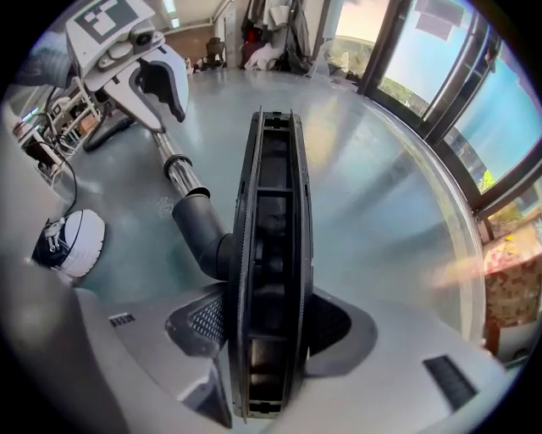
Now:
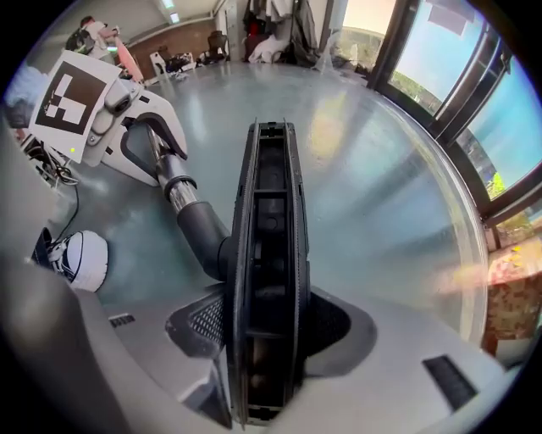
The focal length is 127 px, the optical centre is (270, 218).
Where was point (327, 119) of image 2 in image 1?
[319, 124]
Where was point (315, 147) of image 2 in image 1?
[308, 150]
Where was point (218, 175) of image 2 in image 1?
[214, 170]
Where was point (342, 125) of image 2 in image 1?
[333, 129]
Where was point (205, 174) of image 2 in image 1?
[201, 169]
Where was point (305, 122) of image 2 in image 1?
hidden
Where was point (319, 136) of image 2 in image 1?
[311, 137]
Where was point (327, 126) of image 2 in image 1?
[319, 130]
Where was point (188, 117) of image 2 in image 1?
[187, 121]
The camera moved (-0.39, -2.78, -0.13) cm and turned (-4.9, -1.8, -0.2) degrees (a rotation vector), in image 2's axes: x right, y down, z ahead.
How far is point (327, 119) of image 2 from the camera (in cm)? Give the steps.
In image 1: (319, 124)
Lens distortion: too large to triangulate
Estimated depth ~ 28.8 cm
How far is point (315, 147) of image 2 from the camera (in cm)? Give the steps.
In image 1: (308, 150)
Lens distortion: too large to triangulate
Estimated depth ~ 23.1 cm
